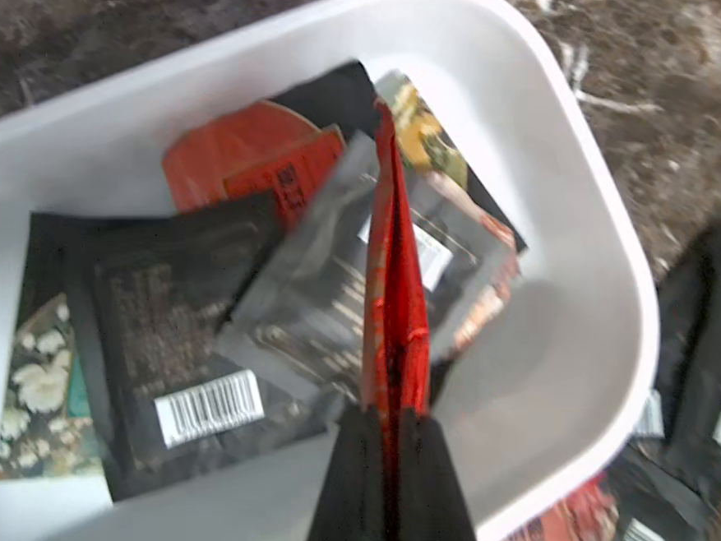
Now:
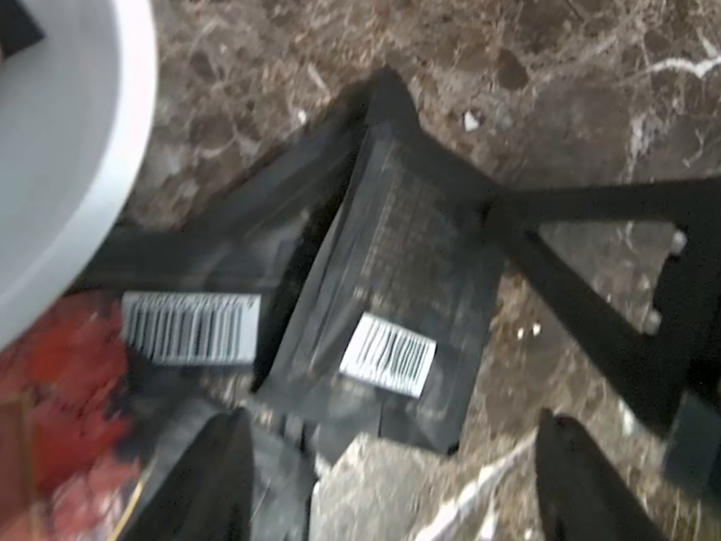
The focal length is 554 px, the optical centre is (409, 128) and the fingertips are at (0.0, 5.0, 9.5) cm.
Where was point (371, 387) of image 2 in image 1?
out of view
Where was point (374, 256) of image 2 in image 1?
out of view
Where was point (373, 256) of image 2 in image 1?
out of view
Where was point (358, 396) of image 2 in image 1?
out of view
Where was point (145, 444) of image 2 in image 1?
[611, 483]
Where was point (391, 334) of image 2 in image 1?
out of view
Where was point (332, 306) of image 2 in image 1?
[706, 398]
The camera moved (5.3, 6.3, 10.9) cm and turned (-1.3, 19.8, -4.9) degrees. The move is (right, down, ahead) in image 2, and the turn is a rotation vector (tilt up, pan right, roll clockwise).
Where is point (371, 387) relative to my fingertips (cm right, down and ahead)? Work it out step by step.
Same point in image 1: out of view, so can't triangulate
Depth by eye ≈ 17.0 cm
Right of the camera ≈ -1.1 cm
Down from the camera ≈ 7.5 cm
From the fingertips = (right, down, depth) − fingertips = (-1.1, 7.5, 17.0) − (0.0, 5.0, 9.5) = (-1.1, 2.5, 7.5) cm
If I closed now, would that point be between the fingertips? no
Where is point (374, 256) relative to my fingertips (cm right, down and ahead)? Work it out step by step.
Same point in image 1: out of view, so can't triangulate
Depth by eye ≈ 17.3 cm
Right of the camera ≈ -1.1 cm
Down from the camera ≈ 3.8 cm
From the fingertips = (right, down, depth) − fingertips = (-1.1, 3.8, 17.3) − (0.0, 5.0, 9.5) = (-1.1, -1.2, 7.8) cm
If I closed now, would that point be between the fingertips? no
